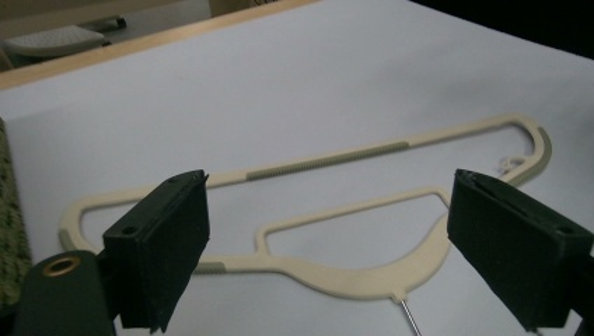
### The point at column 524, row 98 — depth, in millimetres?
338 mm

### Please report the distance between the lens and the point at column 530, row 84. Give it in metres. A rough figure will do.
0.36 m

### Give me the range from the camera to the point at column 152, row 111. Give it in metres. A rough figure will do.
0.31 m

